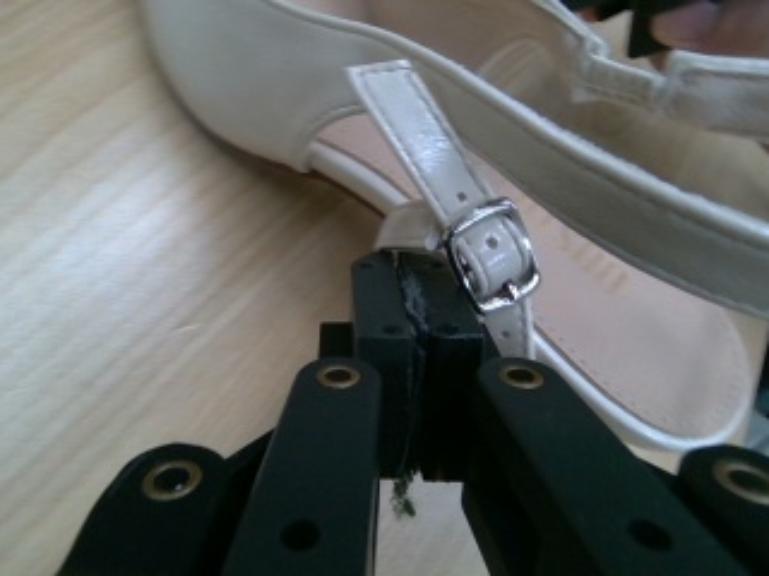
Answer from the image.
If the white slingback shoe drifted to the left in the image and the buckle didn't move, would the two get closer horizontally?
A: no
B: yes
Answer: A
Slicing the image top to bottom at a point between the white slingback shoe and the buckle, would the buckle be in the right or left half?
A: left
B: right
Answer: B
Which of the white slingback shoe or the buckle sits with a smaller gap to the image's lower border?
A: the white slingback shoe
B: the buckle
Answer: B
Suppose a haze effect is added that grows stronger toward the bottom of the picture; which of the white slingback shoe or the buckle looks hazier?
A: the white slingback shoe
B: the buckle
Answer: B
